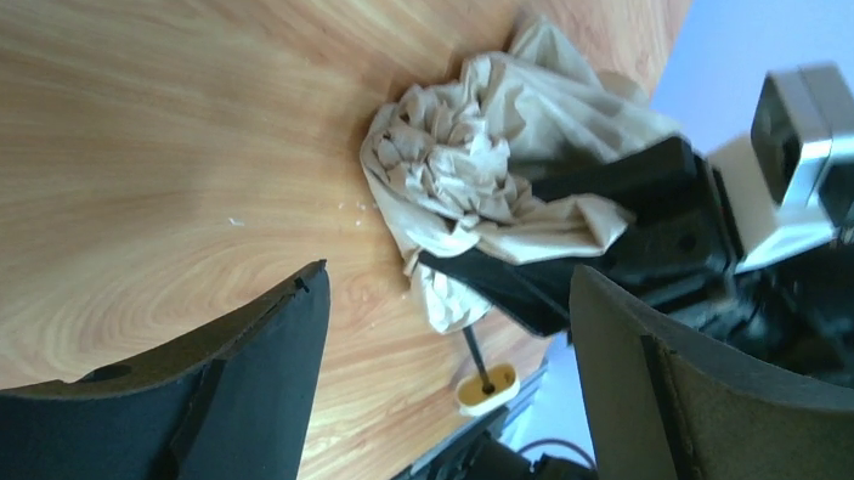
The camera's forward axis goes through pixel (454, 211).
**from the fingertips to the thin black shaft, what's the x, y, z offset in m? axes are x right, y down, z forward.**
[0.030, 0.126, 0.277]

